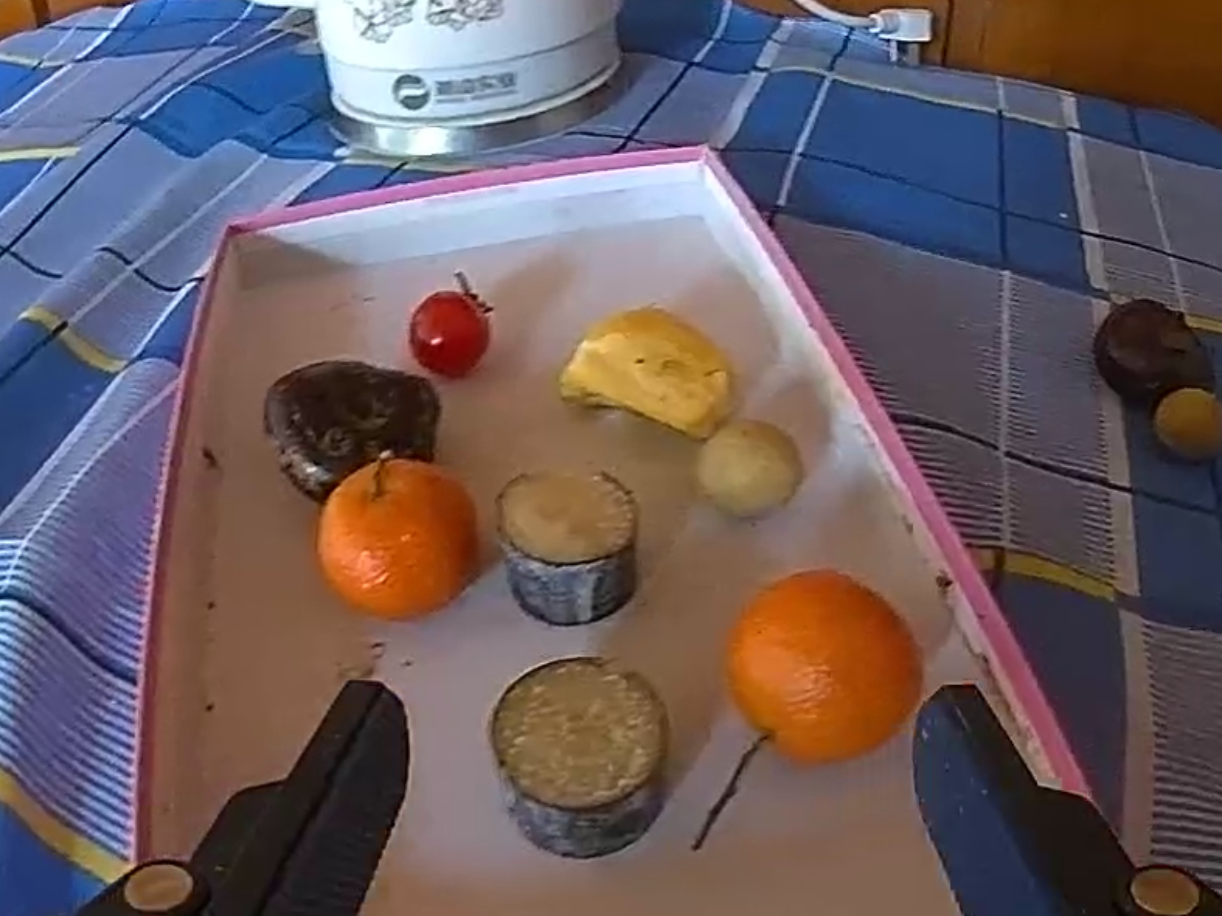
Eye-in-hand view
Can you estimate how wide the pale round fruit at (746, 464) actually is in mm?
25 mm
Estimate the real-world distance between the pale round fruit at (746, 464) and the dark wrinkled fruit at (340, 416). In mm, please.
107 mm
